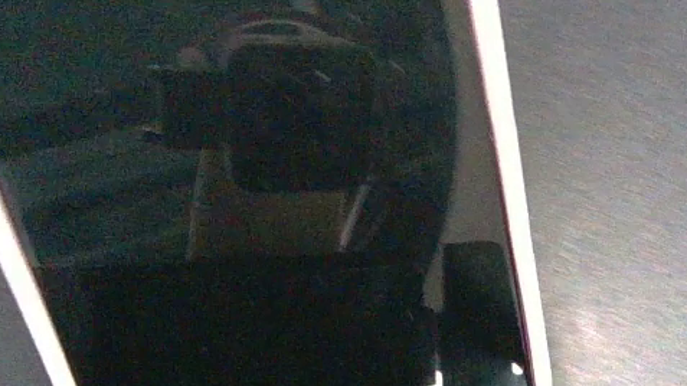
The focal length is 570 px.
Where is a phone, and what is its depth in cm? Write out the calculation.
Pixel: (228, 130)
Edges: (10, 287), (527, 212)
Size in the image = √((527 - 10)² + (287 - 212)²) = 522 px
Actual size ≈ 8.6 cm
Depth = focal length · actual size / size in the image = 570 · 8.6 / 522 = 9.4 cm
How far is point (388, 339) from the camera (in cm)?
9.8
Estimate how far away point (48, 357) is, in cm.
8.8
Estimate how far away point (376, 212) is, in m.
0.094
